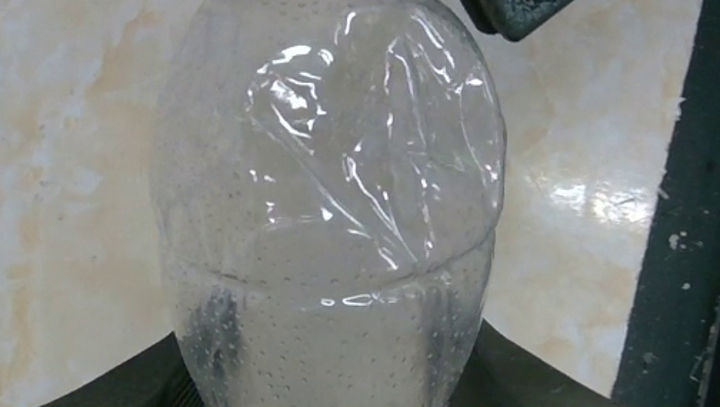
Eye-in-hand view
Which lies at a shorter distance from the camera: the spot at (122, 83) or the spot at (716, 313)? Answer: The spot at (716, 313)
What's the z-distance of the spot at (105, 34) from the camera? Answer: 30.0 centimeters
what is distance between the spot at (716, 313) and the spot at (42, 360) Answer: 28.5 centimeters
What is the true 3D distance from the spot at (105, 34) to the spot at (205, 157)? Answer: 25.8 centimeters
